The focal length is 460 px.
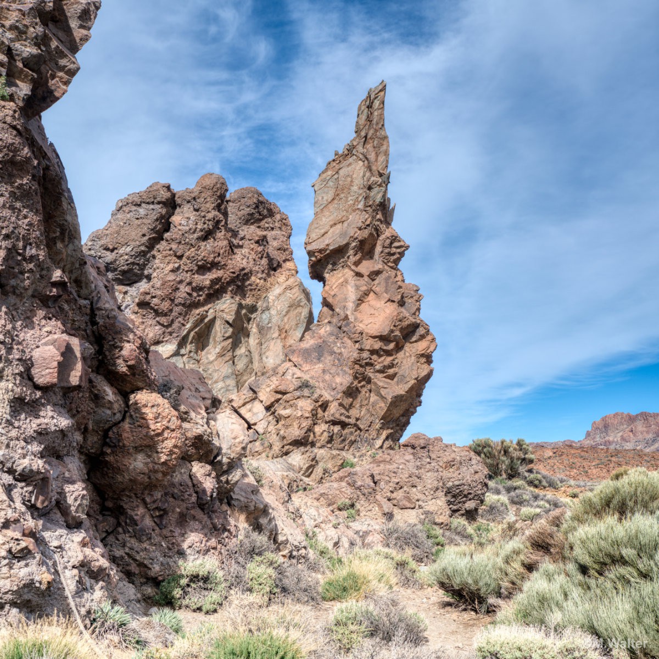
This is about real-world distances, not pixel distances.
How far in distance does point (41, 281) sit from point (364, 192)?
1718 centimetres

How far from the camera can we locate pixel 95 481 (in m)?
5.84

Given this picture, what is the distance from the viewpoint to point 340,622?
17.9ft

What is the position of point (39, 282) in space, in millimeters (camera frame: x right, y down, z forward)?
(-3059, -495, 4883)

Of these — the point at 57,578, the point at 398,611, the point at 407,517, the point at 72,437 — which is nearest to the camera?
the point at 57,578

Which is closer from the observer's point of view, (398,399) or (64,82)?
(64,82)

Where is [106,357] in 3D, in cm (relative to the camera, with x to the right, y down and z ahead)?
(-285, 36, 594)

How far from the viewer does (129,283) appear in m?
20.7

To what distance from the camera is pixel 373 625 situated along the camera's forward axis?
5434mm

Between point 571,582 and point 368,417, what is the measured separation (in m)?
13.6

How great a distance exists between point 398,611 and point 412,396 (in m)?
14.1

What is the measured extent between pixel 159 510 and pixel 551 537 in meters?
5.73

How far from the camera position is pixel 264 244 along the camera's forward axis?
2378 centimetres

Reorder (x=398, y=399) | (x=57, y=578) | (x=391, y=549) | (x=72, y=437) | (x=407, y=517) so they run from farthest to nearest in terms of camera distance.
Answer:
(x=398, y=399), (x=407, y=517), (x=391, y=549), (x=72, y=437), (x=57, y=578)

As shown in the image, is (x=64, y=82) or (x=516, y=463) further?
(x=516, y=463)

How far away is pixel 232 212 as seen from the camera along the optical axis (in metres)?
23.9

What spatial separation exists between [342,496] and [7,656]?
1003 centimetres

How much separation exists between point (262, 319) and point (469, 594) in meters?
16.6

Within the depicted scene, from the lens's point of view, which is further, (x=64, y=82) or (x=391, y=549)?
(x=391, y=549)

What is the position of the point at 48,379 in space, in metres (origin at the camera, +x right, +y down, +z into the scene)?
(-2.76, 0.49, 4.56)

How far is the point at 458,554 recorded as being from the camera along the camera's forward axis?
877 cm

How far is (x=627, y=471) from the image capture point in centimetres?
996

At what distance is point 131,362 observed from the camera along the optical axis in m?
6.03
